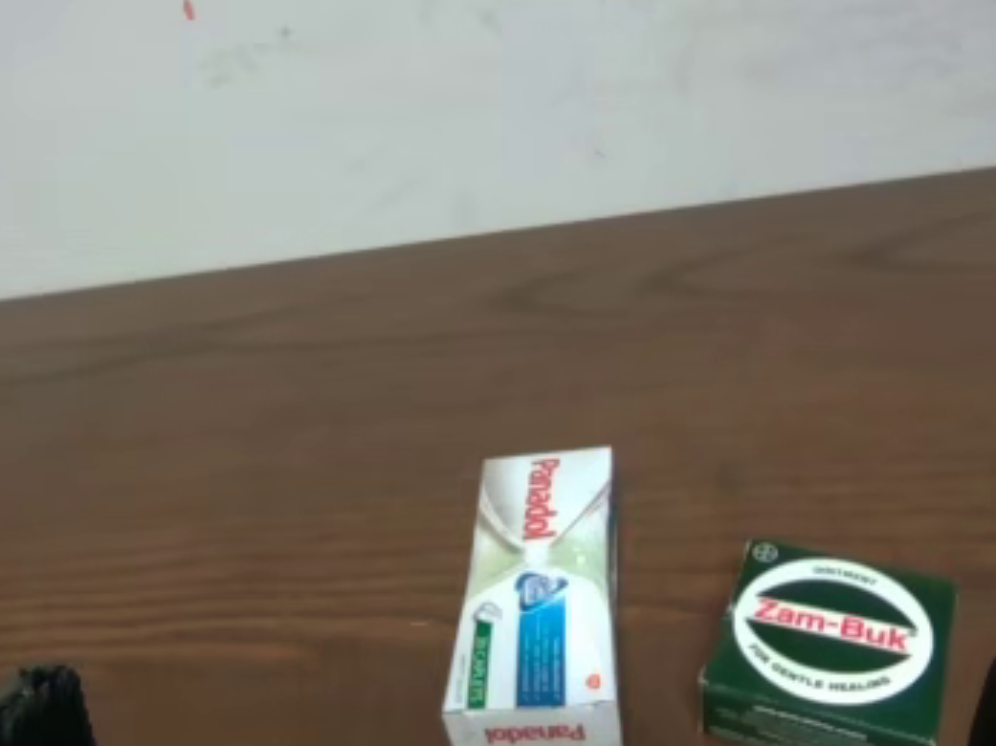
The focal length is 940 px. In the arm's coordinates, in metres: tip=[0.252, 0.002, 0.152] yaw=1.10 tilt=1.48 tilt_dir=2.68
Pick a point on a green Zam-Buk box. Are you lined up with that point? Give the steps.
Green Zam-Buk box: pixel (830, 652)
Going straight down, the gripper lands: below the picture
Offset right in the picture ≈ 0.076 m
Offset up in the picture ≈ 0.122 m
Picture right, in the arm's axes = (cos(yaw), sin(yaw)) = (cos(1.10), sin(1.10)) = (0.454, 0.891)
Picture up, in the arm's axes = (-sin(yaw), cos(yaw)) = (-0.891, 0.454)
Move = offset right × picture right + offset up × picture up = 0.076 × (0.454, 0.891) + 0.122 × (-0.891, 0.454) = (-0.074, 0.123) m
Goal = tip + move = (0.252, 0.002) + (-0.074, 0.123) = (0.178, 0.125) m
Distance to move = √((-0.074)² + 0.123²) = 0.144 m
Lined up (within 0.02 m)? 0.144 ≥ 0.02, so no
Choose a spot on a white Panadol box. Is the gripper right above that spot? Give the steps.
White Panadol box: pixel (532, 692)
Going straight down, the gripper lands: below the picture
Offset right in the picture ≈ -0.010 m
Offset up in the picture ≈ 0.117 m
Picture right, in the arm's axes = (cos(yaw), sin(yaw)) = (cos(1.10), sin(1.10)) = (0.454, 0.891)
Picture up, in the arm's axes = (-sin(yaw), cos(yaw)) = (-0.891, 0.454)
Move = offset right × picture right + offset up × picture up = -0.010 × (0.454, 0.891) + 0.117 × (-0.891, 0.454) = (-0.109, 0.044) m
Goal = tip + move = (0.252, 0.002) + (-0.109, 0.044) = (0.143, 0.046) m
Distance to move = √((-0.109)² + 0.044²) = 0.118 m
Lined up (within 0.02 m)? 0.118 ≥ 0.02, so no
